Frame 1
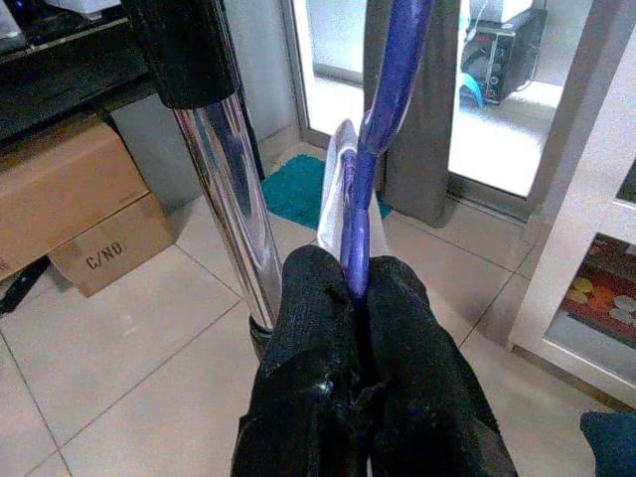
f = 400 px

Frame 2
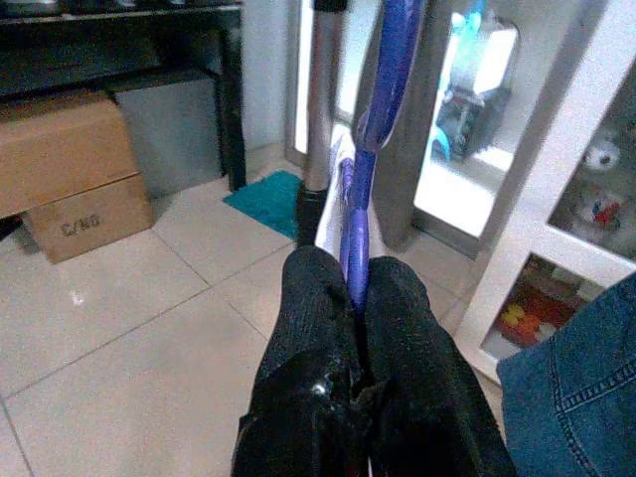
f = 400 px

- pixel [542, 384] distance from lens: 40.8 cm.
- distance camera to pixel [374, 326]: 7.2 cm.
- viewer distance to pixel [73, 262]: 122.3 cm.
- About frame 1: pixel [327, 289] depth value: 7.4 cm.
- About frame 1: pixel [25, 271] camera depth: 130.6 cm.
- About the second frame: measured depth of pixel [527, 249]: 77.6 cm.
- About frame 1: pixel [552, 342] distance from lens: 83.0 cm.
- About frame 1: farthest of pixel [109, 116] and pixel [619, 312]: Pixel [109, 116].
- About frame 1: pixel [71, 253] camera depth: 111.9 cm.
